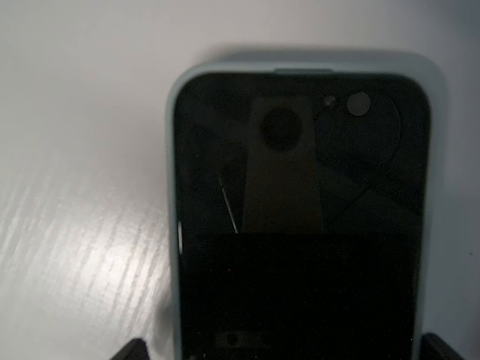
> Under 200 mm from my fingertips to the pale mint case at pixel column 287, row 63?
Yes.
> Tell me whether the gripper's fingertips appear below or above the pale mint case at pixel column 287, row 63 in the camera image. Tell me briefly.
The gripper's fingertips appear below the pale mint case at pixel column 287, row 63 in the camera image.
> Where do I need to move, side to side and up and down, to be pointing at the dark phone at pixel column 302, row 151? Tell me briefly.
Jog 8 mm to the right and 53 mm up.
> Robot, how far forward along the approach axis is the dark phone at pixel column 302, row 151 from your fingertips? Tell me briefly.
19 mm along the approach axis.
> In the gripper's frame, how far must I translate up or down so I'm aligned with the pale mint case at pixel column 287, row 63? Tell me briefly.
It's 74 mm up.
